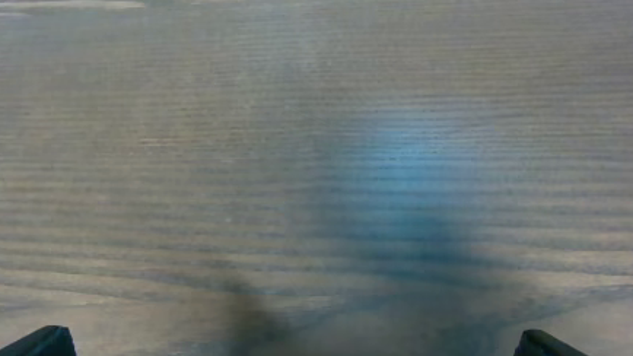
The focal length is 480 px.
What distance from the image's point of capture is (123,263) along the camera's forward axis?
198 mm

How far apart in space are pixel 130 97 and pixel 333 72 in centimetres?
10.7

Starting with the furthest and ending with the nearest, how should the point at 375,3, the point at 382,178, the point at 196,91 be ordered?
the point at 375,3, the point at 196,91, the point at 382,178

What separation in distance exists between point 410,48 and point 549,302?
14.1 cm

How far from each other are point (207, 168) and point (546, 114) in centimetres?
16.2

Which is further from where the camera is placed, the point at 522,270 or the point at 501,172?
the point at 501,172

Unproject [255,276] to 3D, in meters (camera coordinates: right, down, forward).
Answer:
(-0.025, 0.040, 0.193)

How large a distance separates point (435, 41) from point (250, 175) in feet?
0.408

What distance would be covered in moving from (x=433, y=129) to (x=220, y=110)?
0.105 m

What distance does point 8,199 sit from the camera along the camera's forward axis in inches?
8.48

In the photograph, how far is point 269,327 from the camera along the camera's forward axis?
0.600ft

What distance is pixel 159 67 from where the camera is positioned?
0.255m

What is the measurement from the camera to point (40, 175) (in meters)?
0.222

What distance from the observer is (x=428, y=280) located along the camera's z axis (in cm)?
19.1

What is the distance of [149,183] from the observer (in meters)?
0.217

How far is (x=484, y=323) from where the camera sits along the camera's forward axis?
182mm

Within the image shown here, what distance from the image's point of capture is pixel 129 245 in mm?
202

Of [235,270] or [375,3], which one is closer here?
[235,270]

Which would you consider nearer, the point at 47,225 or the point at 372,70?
the point at 47,225

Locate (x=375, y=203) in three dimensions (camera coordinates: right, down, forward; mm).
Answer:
(25, 11, 209)

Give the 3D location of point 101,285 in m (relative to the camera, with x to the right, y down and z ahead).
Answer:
(-0.091, 0.045, 0.193)

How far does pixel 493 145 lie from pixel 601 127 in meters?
0.051

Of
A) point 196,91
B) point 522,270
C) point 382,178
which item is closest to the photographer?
point 522,270
